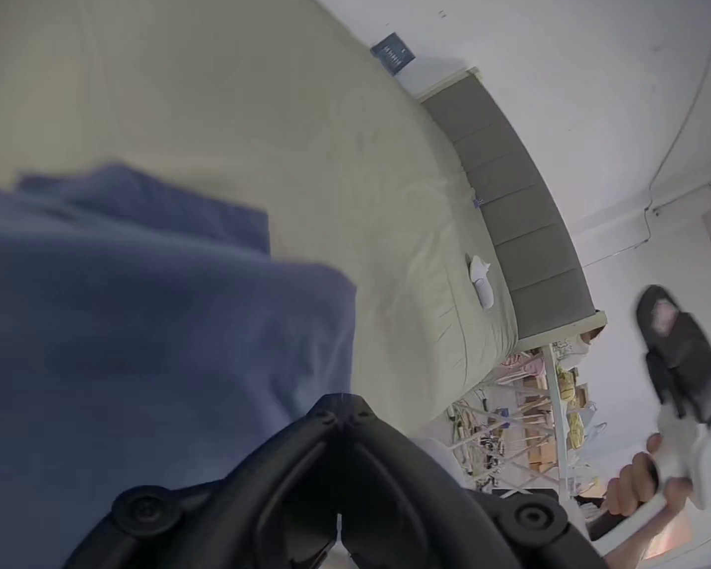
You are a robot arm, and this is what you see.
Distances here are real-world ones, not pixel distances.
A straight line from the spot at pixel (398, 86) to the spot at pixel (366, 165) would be 70.9 centimetres long.
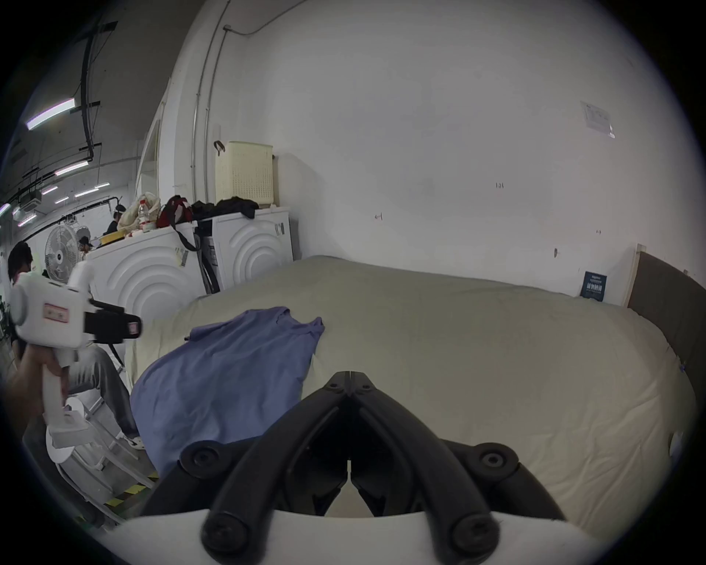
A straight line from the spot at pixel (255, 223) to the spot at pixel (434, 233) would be 97.2 centimetres long.
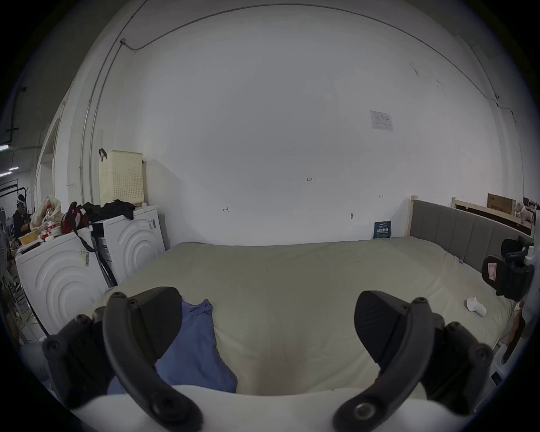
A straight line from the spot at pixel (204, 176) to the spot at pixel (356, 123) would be 126.2 centimetres long.
